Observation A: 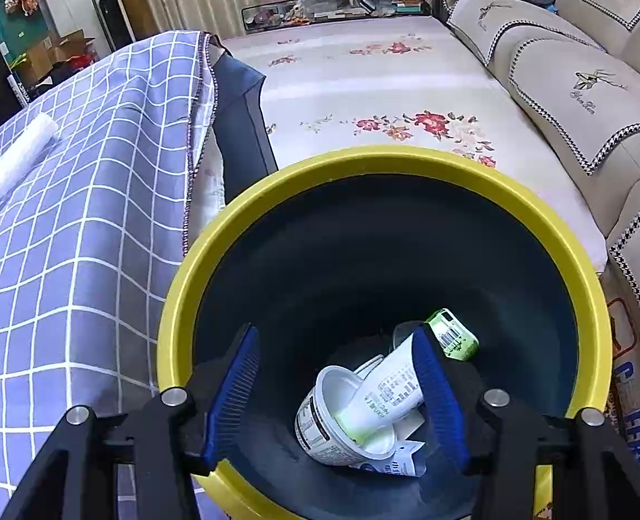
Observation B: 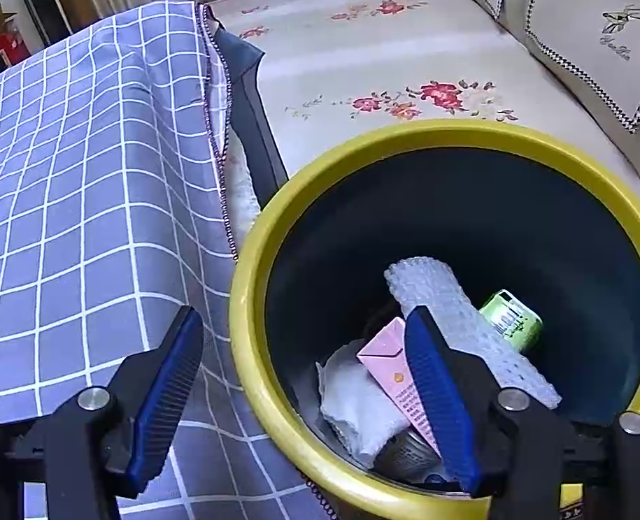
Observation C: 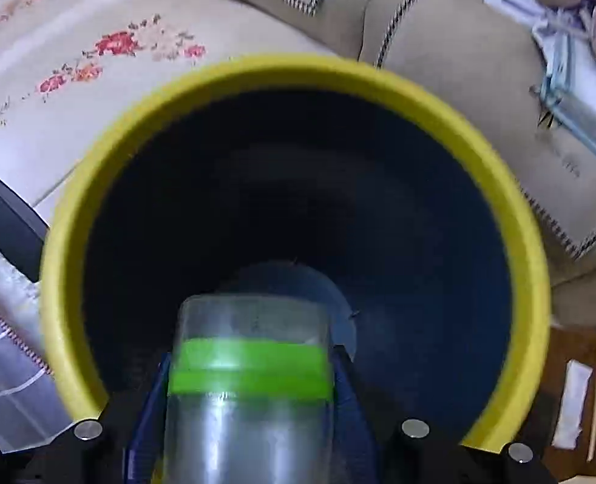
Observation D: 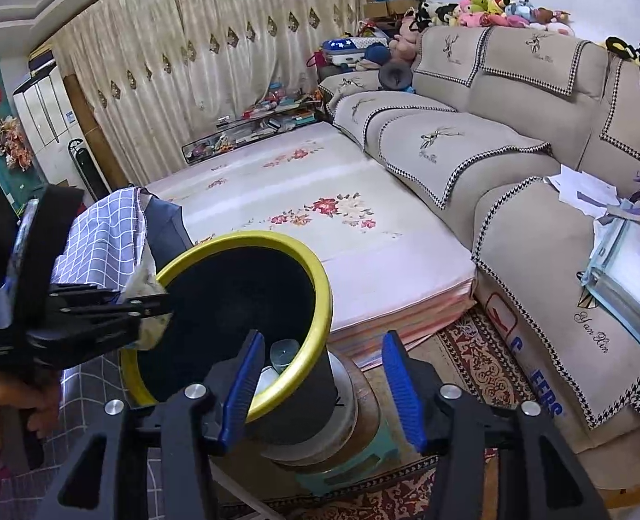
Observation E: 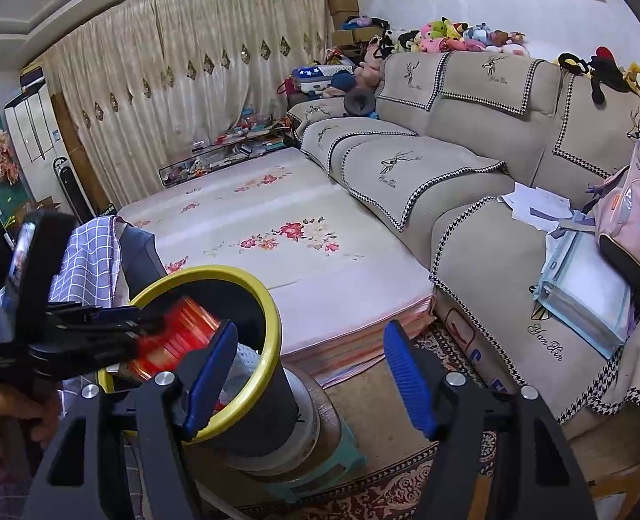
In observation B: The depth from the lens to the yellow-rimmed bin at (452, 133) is 257 mm.
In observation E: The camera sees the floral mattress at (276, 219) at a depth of 1346 mm.
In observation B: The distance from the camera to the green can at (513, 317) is 296 mm.
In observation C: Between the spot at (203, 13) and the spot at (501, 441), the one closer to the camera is the spot at (501, 441).
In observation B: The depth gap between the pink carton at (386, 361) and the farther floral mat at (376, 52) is 1007 mm.
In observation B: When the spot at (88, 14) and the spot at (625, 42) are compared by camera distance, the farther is the spot at (88, 14).
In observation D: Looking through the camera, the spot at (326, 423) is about 382 mm away.
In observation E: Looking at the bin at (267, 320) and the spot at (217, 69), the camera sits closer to the bin at (267, 320).
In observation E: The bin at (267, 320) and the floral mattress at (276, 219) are 1134 mm apart.
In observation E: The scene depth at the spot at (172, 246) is 1326 mm.
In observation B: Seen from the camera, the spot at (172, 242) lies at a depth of 192 mm.
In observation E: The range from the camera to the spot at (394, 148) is 1093 mm.
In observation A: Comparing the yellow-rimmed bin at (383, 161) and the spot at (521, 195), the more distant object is the yellow-rimmed bin at (383, 161).
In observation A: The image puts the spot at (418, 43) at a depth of 1426 mm.
